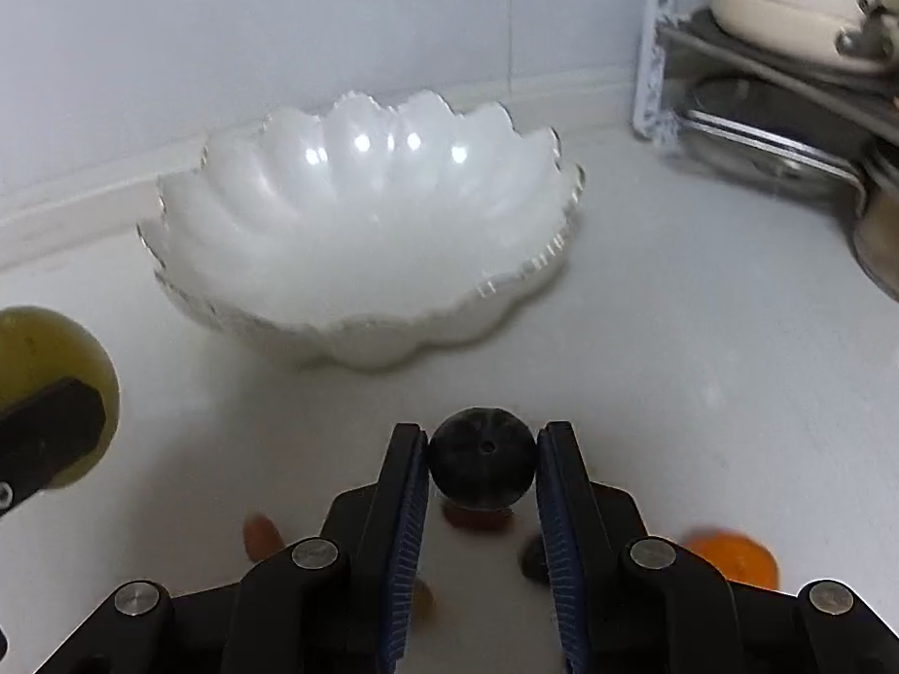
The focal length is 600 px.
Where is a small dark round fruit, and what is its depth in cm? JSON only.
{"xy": [481, 450], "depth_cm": 11.5}
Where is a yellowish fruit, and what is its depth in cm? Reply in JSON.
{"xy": [16, 354], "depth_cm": 10.7}
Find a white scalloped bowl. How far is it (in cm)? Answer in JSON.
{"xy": [367, 230], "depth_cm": 42.8}
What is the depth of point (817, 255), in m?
0.42
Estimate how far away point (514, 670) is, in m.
0.20
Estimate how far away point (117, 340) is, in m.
0.35
